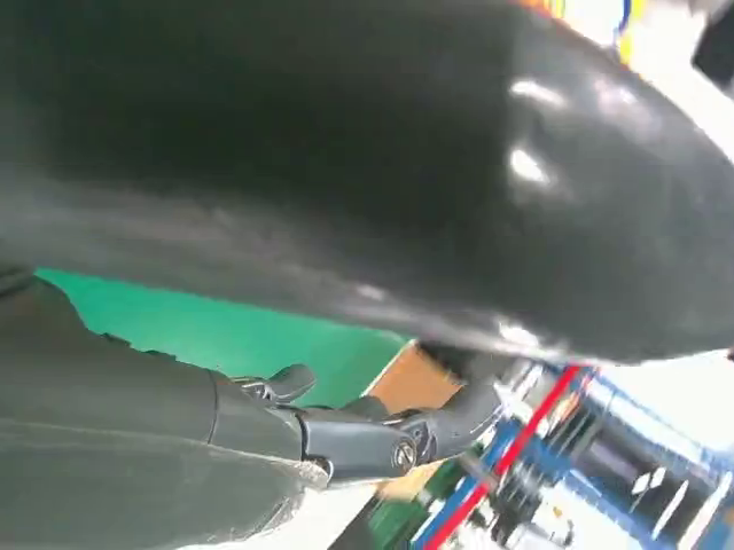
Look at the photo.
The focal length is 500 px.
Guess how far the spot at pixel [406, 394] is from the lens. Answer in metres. about 0.801 m
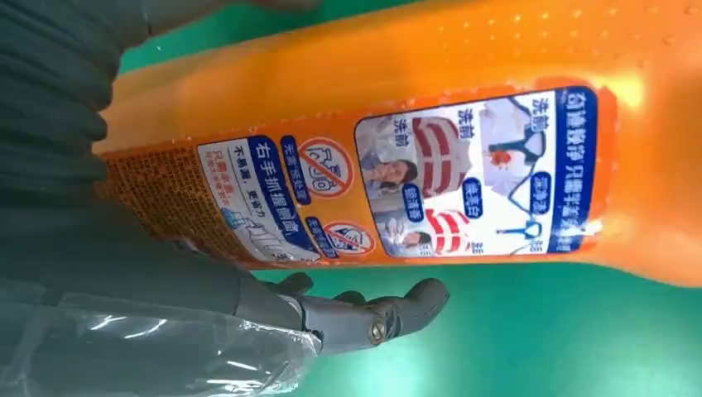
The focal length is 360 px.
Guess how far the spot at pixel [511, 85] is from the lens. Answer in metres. about 0.074 m
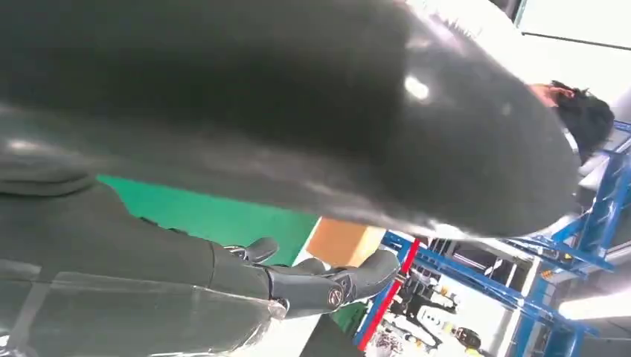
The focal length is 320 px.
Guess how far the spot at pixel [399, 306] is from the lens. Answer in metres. about 3.378 m
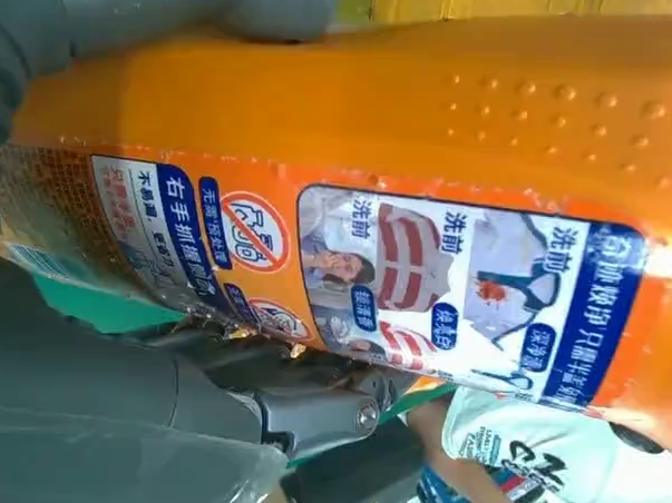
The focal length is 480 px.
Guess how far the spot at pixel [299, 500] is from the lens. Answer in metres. about 0.755 m
